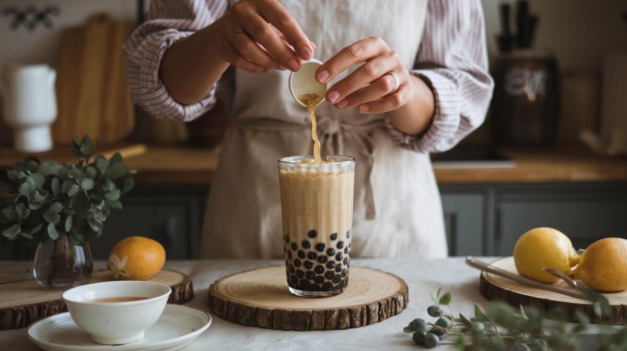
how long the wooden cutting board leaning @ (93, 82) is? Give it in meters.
0.35 m
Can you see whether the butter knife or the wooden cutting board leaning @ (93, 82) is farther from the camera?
the wooden cutting board leaning
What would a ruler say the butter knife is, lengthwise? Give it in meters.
0.18 m
